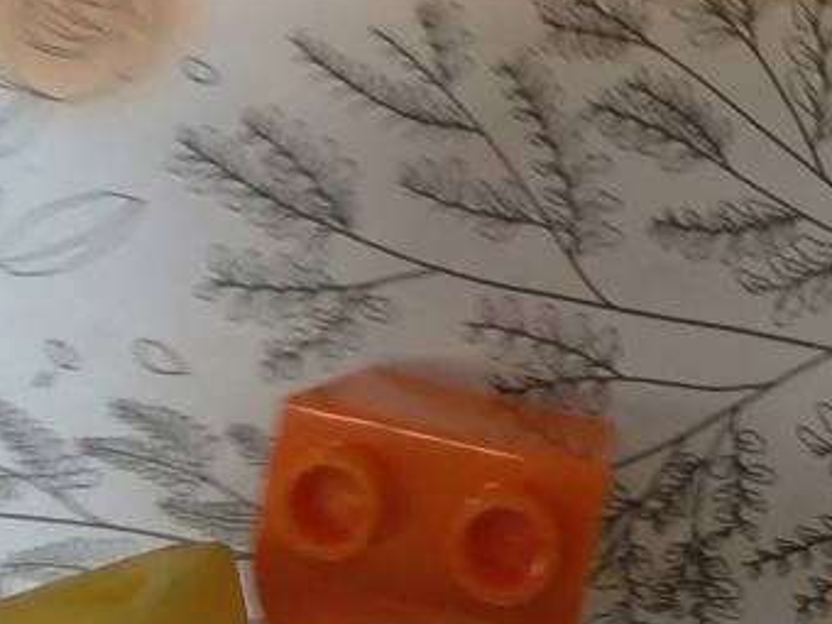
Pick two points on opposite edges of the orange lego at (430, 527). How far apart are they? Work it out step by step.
Actual size: about 3.0 cm
Edge pixels: (268, 488), (592, 566)
Apparent size = sqrt((592 - 268)^2 + (566 - 488)^2) = 333 px
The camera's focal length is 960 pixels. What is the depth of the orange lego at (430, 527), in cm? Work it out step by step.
Distance from the camera = focal length * actual size / apparent size = 960 * 3.0 / 333 = 8.6 cm
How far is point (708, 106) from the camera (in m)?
0.12
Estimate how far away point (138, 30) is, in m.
0.12
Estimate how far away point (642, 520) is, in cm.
11.3
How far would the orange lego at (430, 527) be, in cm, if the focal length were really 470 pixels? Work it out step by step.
Distance from the camera = focal length * actual size / apparent size = 470 * 3.0 / 333 = 4.2 cm
